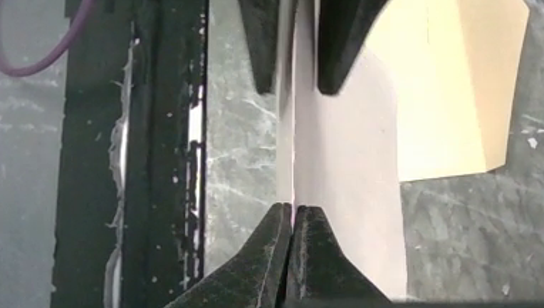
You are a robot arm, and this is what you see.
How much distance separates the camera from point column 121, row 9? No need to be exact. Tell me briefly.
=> 54 cm from the camera.
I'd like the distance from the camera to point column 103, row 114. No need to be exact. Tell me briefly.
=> Maybe 52 cm.
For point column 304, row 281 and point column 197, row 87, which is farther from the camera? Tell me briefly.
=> That's point column 197, row 87.
